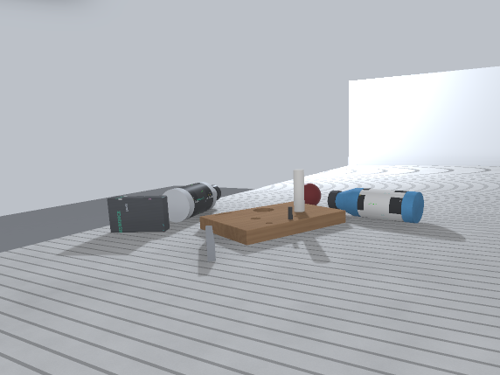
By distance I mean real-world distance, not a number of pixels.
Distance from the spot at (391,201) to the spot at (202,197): 0.286 meters
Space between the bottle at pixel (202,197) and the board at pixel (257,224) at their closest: 0.046 meters
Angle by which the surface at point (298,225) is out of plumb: 0 degrees
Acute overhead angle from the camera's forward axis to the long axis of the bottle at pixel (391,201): 46 degrees
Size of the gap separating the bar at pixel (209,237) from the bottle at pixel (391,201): 0.207 meters
